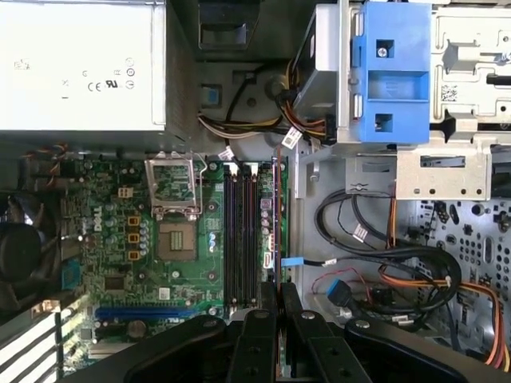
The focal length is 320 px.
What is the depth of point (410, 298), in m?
0.356
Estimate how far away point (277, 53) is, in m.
0.307
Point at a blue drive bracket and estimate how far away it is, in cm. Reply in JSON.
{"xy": [391, 53], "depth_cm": 18.5}
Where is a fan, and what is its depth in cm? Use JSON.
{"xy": [29, 243], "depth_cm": 24.6}
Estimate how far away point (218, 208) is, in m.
0.337
